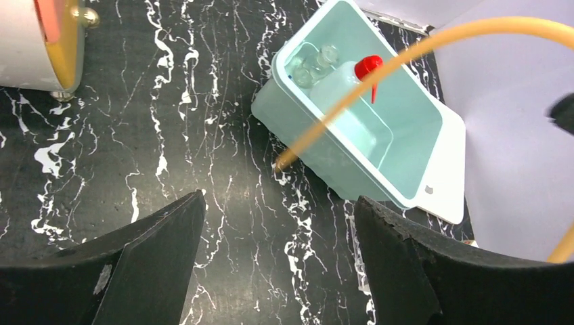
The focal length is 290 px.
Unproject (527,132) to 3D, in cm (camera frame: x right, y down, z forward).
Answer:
(55.7, -7.5, 65.5)

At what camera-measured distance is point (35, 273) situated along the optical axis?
0.05 metres

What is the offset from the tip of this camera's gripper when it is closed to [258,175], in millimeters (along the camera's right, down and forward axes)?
(-35, -1, 321)

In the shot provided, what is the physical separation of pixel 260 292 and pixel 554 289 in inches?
16.96

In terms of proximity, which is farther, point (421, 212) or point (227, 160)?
point (421, 212)

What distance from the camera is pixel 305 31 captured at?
1.258 ft

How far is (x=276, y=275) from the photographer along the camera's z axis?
45.1cm

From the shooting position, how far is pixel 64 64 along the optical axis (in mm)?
247

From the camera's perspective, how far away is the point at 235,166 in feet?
1.49

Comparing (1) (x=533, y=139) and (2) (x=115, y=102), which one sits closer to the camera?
(2) (x=115, y=102)

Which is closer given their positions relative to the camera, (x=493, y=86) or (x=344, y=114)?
(x=344, y=114)

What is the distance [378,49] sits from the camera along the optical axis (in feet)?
1.55

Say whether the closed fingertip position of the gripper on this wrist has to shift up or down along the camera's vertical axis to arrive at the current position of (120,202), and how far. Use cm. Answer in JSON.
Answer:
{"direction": "down", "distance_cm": 2.9}

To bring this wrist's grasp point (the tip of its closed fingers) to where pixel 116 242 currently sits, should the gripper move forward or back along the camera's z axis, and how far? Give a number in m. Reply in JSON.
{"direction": "back", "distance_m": 0.066}

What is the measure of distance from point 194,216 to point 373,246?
0.08 metres

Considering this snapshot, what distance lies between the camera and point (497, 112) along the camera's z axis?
705 millimetres

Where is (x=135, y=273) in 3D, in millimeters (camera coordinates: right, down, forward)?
(-41, 30, 81)

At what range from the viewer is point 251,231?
0.45m

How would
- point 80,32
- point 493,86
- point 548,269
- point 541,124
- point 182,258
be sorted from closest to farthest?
1. point 548,269
2. point 182,258
3. point 80,32
4. point 541,124
5. point 493,86

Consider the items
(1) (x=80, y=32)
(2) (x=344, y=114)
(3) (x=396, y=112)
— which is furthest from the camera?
(2) (x=344, y=114)

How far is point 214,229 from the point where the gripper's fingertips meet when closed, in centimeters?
29.5

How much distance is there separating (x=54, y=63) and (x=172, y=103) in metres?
0.19

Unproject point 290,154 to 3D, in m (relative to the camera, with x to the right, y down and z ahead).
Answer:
(0.015, -0.020, 0.507)

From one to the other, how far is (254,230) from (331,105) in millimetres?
257

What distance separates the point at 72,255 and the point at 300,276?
43.6 centimetres

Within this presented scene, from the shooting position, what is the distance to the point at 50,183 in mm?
339

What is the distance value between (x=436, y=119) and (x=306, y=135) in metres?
0.25
